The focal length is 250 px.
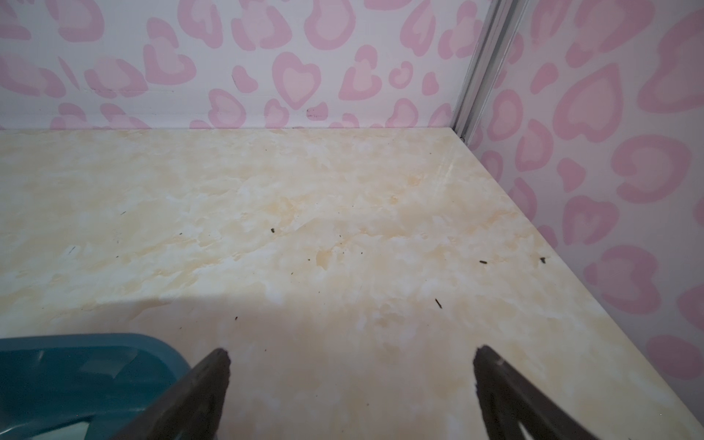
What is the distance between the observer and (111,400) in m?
0.138

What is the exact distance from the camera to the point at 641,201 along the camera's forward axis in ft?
0.768

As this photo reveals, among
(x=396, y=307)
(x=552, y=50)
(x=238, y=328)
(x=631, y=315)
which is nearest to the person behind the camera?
(x=238, y=328)

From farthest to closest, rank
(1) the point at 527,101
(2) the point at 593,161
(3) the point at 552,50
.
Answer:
(1) the point at 527,101
(3) the point at 552,50
(2) the point at 593,161

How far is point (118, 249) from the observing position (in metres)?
0.222

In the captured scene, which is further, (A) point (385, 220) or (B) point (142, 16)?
(B) point (142, 16)

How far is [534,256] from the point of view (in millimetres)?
249

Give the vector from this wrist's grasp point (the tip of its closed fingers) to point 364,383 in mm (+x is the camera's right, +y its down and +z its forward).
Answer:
(11, 51, 70)

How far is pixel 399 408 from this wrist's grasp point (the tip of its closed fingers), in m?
0.094

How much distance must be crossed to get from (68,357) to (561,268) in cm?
36.0

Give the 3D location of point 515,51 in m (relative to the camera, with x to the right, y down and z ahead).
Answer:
(0.240, -0.229, 0.357)

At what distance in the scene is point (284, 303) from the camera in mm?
198

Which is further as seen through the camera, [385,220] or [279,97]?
[279,97]

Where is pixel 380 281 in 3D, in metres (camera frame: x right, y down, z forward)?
(0.027, 0.051, 0.219)

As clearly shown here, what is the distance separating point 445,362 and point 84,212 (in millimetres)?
358

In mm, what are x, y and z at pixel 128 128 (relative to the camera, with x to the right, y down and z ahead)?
(-352, -136, 392)

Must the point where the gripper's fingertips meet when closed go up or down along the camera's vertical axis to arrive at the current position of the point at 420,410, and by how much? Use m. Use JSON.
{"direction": "down", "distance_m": 0.063}

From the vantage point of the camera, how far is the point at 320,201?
11.15 inches

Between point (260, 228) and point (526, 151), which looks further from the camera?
point (526, 151)

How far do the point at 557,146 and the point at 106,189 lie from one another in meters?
0.533

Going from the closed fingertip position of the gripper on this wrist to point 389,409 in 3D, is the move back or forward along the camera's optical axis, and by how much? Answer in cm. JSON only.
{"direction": "forward", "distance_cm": 6.2}

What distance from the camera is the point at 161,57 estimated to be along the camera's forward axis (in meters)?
0.340

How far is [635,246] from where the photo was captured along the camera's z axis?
24.0 centimetres

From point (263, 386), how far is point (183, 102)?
15.86 inches

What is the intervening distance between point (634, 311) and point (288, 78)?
1.620ft

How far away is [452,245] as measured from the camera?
0.828ft

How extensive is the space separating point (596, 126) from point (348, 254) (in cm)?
29.7
